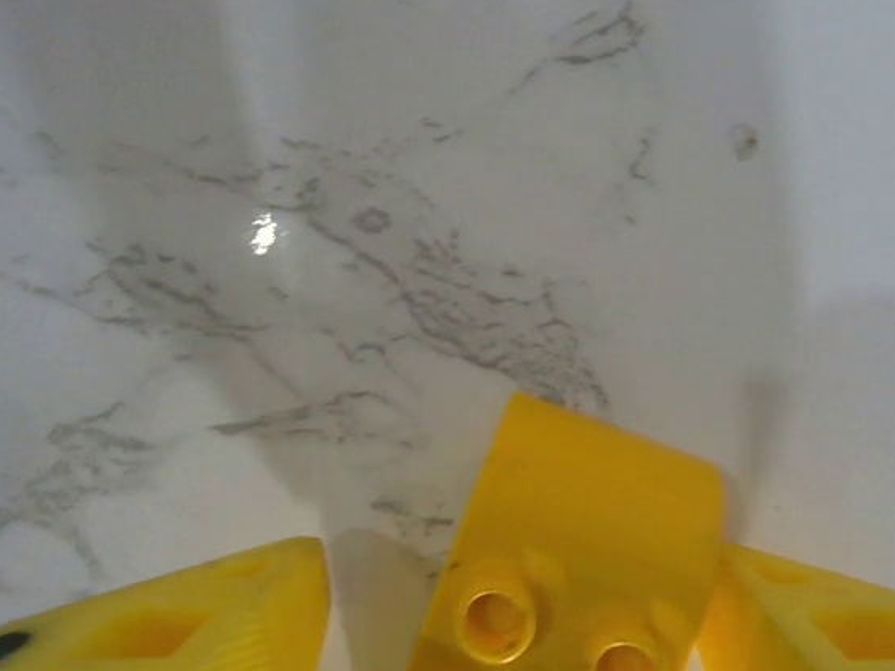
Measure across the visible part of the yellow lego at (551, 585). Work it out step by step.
Physical span ≈ 3.1 cm
Opposite edges: (453, 549), (693, 637)
Apparent span = sqrt((693 - 453)^2 + (637 - 549)^2) = 256 px
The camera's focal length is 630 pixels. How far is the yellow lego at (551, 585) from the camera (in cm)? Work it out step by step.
Distance from the camera = focal length * physical span / apparent span = 630 * 3.1 / 256 = 7.6 cm
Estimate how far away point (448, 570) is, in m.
0.081
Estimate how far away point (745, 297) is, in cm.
9.3
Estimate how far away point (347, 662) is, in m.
0.098
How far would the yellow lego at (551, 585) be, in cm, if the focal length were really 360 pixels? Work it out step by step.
Distance from the camera = focal length * physical span / apparent span = 360 * 3.1 / 256 = 4.4 cm
